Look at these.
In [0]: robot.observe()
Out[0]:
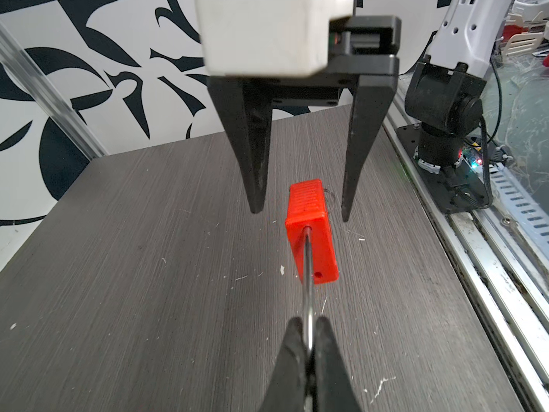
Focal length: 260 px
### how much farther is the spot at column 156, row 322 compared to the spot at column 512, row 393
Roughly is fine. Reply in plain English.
Relative to the spot at column 512, row 393, the spot at column 156, row 322 is further back by 150 millimetres.

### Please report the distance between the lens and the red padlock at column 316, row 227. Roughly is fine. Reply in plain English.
The range from the camera to the red padlock at column 316, row 227 is 122 millimetres.

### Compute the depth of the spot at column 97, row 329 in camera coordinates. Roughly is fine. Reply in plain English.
The spot at column 97, row 329 lies at roughly 384 millimetres from the camera.

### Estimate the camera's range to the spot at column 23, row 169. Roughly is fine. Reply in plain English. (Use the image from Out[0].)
The z-distance from the camera to the spot at column 23, row 169 is 607 millimetres.

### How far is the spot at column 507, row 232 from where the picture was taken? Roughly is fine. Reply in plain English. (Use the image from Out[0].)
Relative to the camera, the spot at column 507, row 232 sits at a depth of 290 millimetres.

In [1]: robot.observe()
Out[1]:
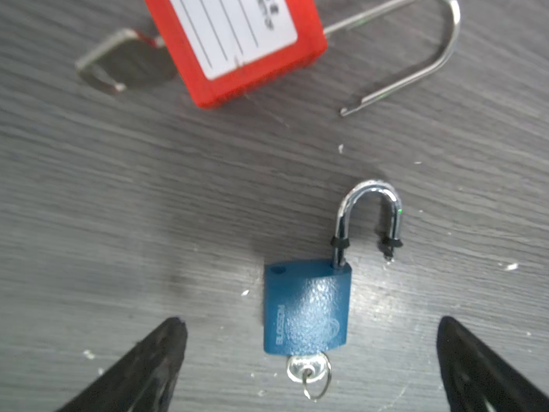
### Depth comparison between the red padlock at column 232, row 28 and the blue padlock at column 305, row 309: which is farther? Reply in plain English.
When the red padlock at column 232, row 28 and the blue padlock at column 305, row 309 are compared by camera distance, the farther is the blue padlock.

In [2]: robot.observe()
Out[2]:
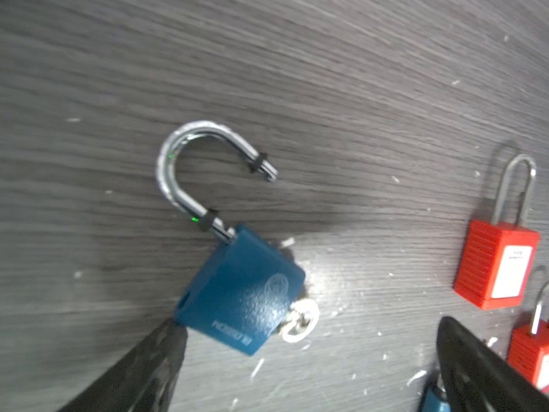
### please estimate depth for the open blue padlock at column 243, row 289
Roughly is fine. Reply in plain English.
The range from the camera to the open blue padlock at column 243, row 289 is 97 millimetres.

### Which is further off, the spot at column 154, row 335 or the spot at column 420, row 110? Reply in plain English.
Out of the spot at column 154, row 335 and the spot at column 420, row 110, the one further from the camera is the spot at column 420, row 110.

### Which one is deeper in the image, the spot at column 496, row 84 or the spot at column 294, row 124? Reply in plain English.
Comparing the spot at column 496, row 84 and the spot at column 294, row 124, the more distant object is the spot at column 496, row 84.

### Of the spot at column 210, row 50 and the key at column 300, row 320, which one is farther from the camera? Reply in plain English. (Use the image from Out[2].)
When the key at column 300, row 320 and the spot at column 210, row 50 are compared by camera distance, the farther is the key at column 300, row 320.

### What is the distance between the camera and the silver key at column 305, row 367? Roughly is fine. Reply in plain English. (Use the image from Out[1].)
The silver key at column 305, row 367 sits 136 millimetres from the camera.

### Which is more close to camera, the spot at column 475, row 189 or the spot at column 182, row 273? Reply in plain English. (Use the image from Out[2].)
From the camera's viewpoint, the closer of the spot at column 475, row 189 and the spot at column 182, row 273 is the spot at column 182, row 273.

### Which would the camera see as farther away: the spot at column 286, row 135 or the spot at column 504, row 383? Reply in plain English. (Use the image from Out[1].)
Of the spot at column 286, row 135 and the spot at column 504, row 383, the one sitting further away is the spot at column 286, row 135.

